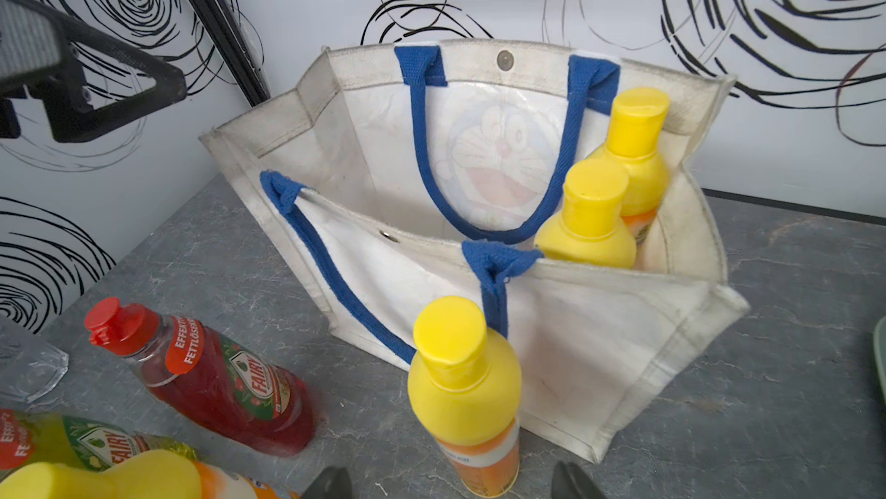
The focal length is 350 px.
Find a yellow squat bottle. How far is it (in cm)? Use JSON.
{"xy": [465, 375], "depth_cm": 13.2}
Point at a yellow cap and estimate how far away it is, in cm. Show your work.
Location: (641, 105)
Edges: (611, 115), (661, 128)
Size in pixels = √((661 − 611)² + (128 − 115)²) = 52 px
Actual size ≈ 2.7 cm
Distance from the camera = focal length × actual size / size in pixels = 350 × 2.7 / 52 = 18.2 cm
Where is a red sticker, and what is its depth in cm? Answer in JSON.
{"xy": [185, 349], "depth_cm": 24.0}
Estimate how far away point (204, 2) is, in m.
0.627
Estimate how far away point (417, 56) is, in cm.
28.3
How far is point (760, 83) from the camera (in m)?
0.387
